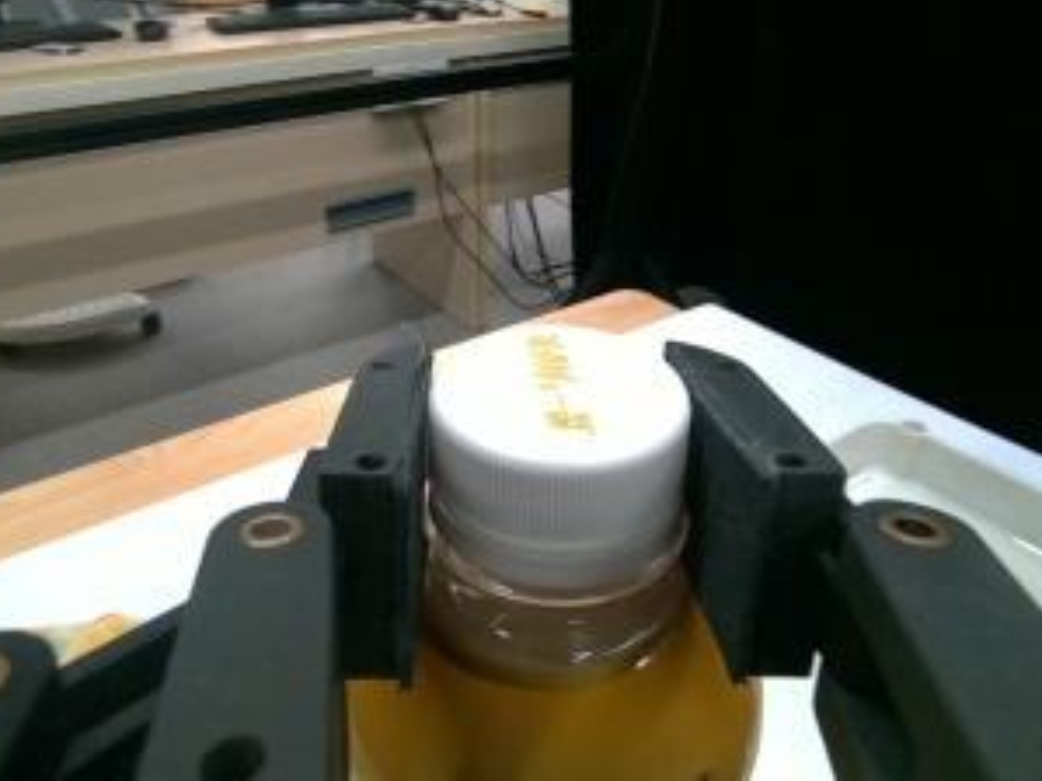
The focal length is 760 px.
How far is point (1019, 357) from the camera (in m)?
1.176
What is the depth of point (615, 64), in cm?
143.9
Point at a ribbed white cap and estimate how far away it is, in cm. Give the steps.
Location: (559, 406)
Endpoints: (430, 458), (684, 458)
Span in pixels = 684 − 430 = 254 px
Real span ≈ 2.9 cm
Depth = focal length × real span / span in pixels = 760 × 2.9 / 254 = 8.7 cm
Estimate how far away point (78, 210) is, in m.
1.335
